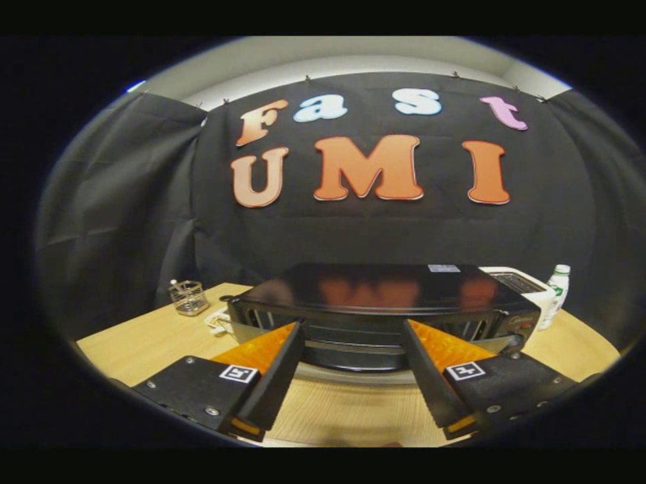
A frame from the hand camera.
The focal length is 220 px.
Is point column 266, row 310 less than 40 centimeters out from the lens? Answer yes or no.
yes
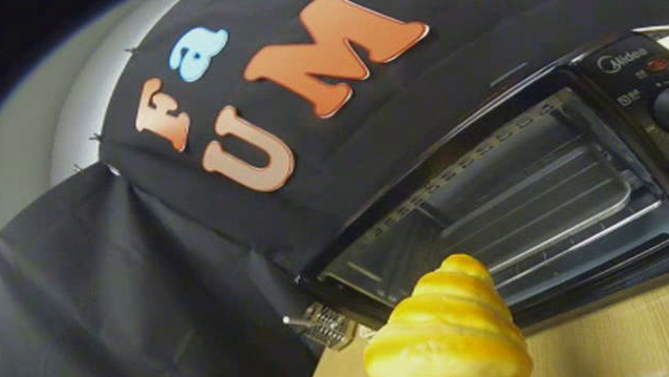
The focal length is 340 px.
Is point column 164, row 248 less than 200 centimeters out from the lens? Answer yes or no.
yes
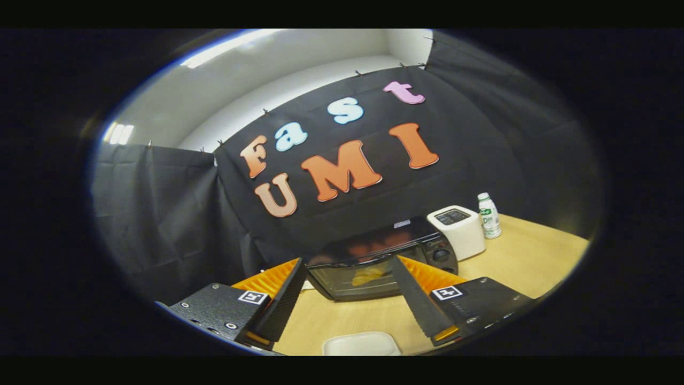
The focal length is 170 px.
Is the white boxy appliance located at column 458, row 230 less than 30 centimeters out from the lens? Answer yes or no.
no
